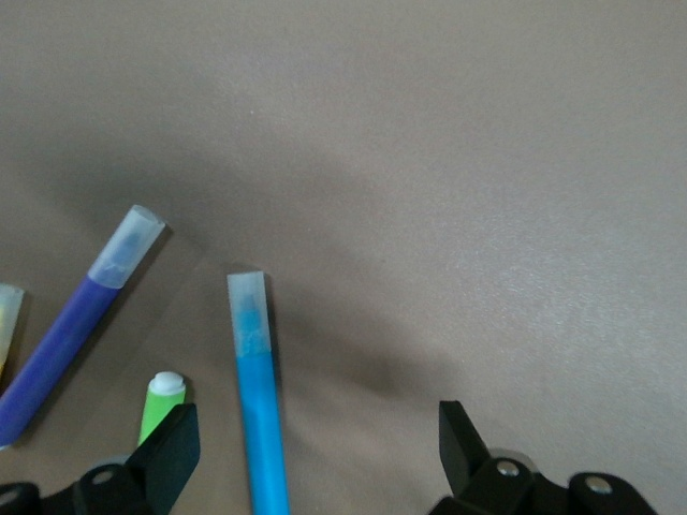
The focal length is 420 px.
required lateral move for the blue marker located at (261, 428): left
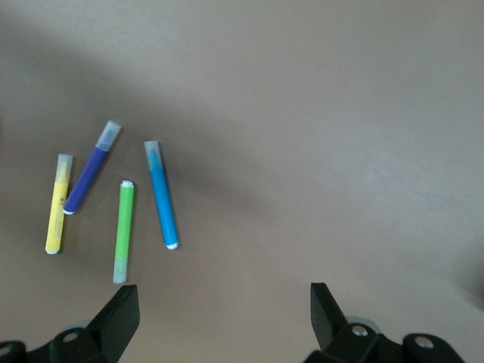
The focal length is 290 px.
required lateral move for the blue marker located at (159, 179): left
